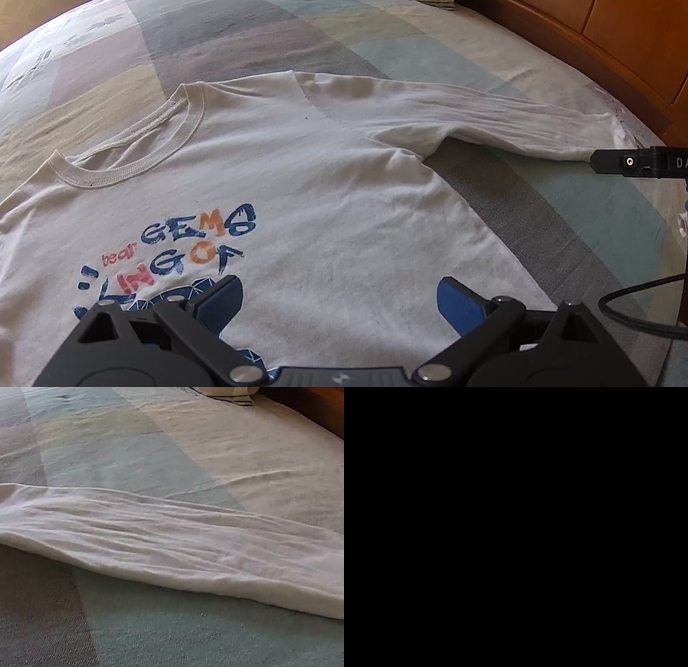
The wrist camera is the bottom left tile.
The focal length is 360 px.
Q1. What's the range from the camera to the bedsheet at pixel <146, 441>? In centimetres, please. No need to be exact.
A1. 48 centimetres

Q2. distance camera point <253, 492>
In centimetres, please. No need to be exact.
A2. 38 centimetres

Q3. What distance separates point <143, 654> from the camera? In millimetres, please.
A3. 211 millimetres

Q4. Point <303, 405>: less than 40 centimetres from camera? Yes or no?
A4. no

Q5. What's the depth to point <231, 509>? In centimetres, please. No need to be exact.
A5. 35 centimetres

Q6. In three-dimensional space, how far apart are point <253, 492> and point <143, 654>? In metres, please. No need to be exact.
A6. 0.22 metres

